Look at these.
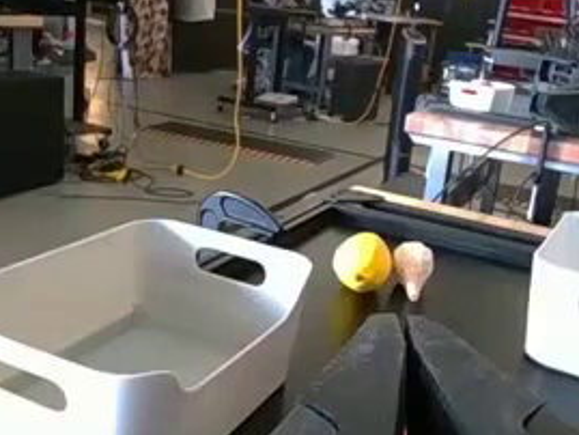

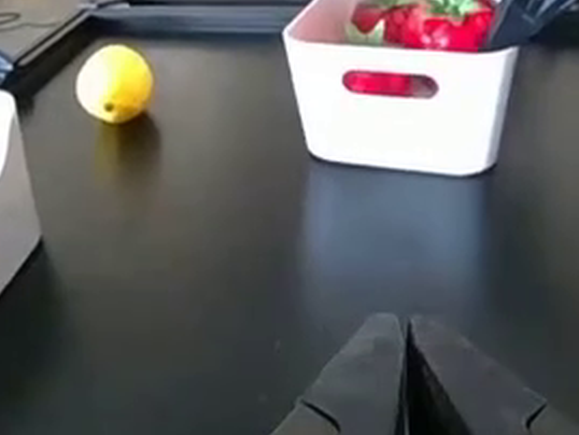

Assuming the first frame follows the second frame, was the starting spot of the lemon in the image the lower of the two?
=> No.
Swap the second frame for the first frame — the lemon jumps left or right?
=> Right.
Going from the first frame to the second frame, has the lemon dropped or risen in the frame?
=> Risen.
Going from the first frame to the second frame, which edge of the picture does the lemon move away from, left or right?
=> Right.
